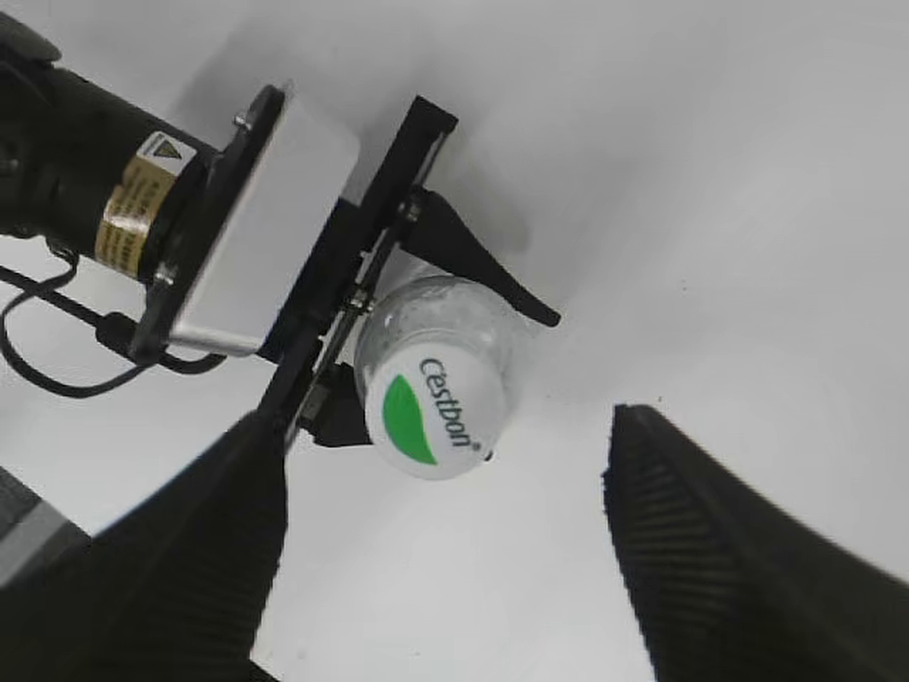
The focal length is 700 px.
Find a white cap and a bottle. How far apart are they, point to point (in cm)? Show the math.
White cap: pixel (436, 404), depth ≈ 15.8 cm
Bottle: pixel (443, 344), depth ≈ 16.0 cm
Offset in the image plane ≈ 1.4 cm
Depth offset = 16.0 − 15.8 = 0.2 cm
Straight-line distance = √(offset in the image plane² + depth offset²) = √(1.4² + 0.2²) = 1.4 cm
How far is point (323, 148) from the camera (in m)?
0.183
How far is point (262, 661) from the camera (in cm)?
35.2
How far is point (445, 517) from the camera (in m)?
0.340
